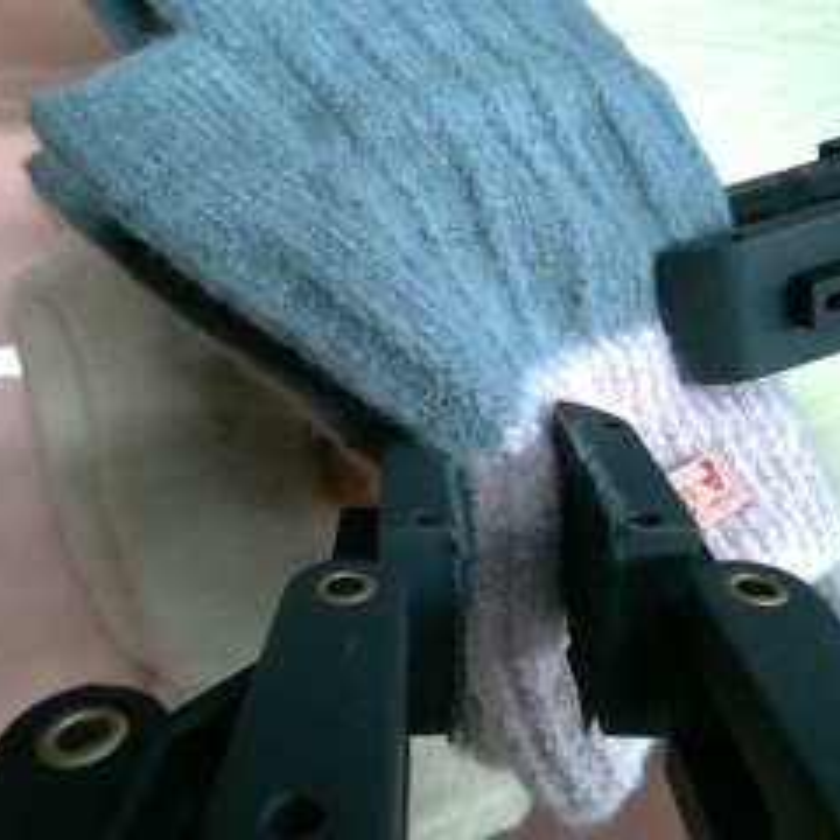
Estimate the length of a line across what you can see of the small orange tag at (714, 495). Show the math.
Real span ≈ 1.0 cm
Opposite edges: (691, 462), (729, 516)
Apparent span = sqrt((729 - 691)^2 + (516 - 462)^2) = 66 px
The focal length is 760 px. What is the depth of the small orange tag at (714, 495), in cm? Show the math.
Distance = focal length * real span / apparent span = 760 * 1.0 / 66 = 11.5 cm
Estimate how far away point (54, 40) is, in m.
0.21
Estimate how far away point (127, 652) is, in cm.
18.3
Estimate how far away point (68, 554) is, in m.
0.18
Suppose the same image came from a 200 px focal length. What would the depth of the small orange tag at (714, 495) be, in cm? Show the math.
Distance = focal length * real span / apparent span = 200 * 1.0 / 66 = 3.0 cm
